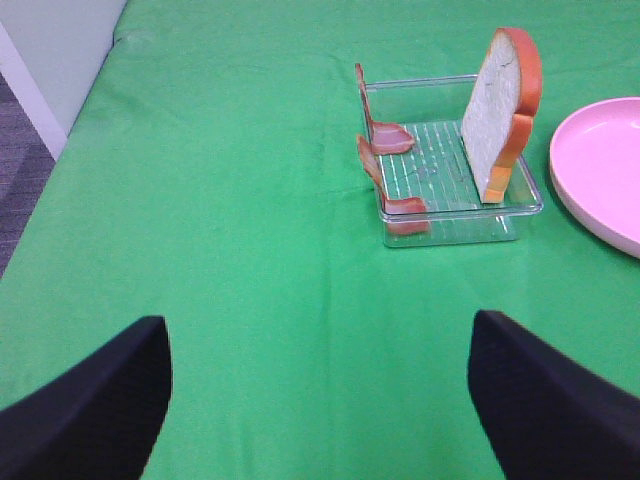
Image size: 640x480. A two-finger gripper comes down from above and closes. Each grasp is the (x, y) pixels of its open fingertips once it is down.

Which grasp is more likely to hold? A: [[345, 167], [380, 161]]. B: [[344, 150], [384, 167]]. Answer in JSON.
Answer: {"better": "A", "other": "slips"}

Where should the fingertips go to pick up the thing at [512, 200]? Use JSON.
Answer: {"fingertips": [[340, 158], [387, 158]]}

